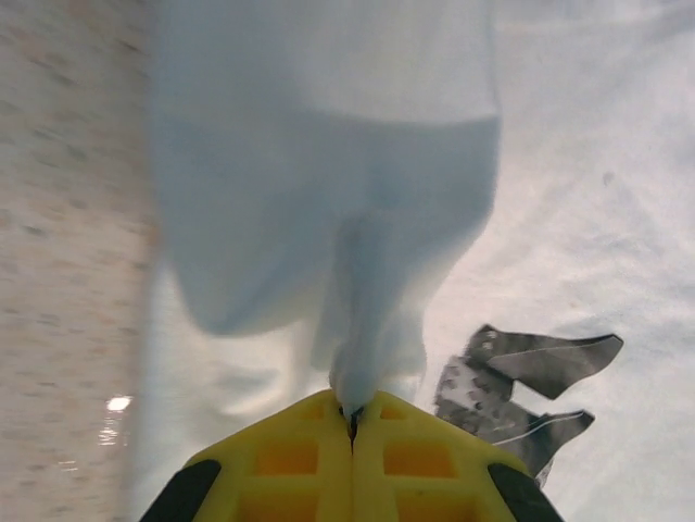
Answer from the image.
Prompt: How far is point (177, 284) from where the picture was taken? In inches, please. Roughly is fine. Spell it out.
Response: five inches

Prompt: distance camera the white t-shirt located at (326, 218)
In inches, please. Roughly is fine. Spell it out.
Response: five inches

Prompt: Please tell me the depth of point (548, 77) as seen from the camera. In inches, please. Roughly is fine. Spell it out.
Response: five inches

Prompt: Between the white t-shirt located at (326, 218) and point (63, 213), how far is it? In inches, please. Roughly is fine. Spell it out.
Response: three inches

Prompt: Quick sanity check: point (598, 388) more than 10 inches out from the camera? Write 1 for yes and 0 for no.
Response: 0

Prompt: Is point (63, 213) more distant from the camera than 2.3 inches? Write 1 for yes and 0 for no.
Response: 1

